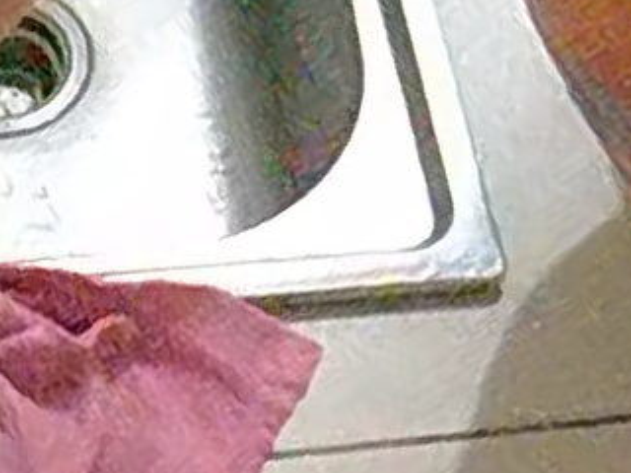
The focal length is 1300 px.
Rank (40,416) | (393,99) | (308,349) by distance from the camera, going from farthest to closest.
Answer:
1. (393,99)
2. (308,349)
3. (40,416)

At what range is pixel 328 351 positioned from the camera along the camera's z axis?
486 mm

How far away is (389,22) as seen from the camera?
1.773 ft

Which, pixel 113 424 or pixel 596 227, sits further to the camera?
pixel 596 227

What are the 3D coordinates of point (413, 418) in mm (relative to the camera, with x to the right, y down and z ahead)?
(35, 66, 482)

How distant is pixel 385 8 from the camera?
1.775 feet

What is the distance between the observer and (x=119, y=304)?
465 millimetres

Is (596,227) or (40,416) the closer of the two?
(40,416)

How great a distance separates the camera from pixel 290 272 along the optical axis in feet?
1.629

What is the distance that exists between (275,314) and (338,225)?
0.048 metres

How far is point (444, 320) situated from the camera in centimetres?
50.0

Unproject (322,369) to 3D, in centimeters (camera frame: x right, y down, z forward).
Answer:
(0.2, 4.9, 48.2)

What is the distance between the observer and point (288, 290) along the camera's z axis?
1.614ft

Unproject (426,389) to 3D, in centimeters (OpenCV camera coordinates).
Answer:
(4.0, 5.6, 48.8)

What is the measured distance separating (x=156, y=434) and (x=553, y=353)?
0.154 meters

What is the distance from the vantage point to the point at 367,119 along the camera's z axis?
53.5 cm

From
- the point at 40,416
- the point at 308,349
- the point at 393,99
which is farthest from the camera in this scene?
the point at 393,99

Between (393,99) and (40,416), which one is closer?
(40,416)

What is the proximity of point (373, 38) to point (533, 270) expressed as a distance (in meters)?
0.114

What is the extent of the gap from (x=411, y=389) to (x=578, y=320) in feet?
0.237

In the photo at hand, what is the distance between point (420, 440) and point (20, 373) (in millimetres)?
146

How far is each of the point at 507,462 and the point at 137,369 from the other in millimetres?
136

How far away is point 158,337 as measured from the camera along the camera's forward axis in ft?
1.528
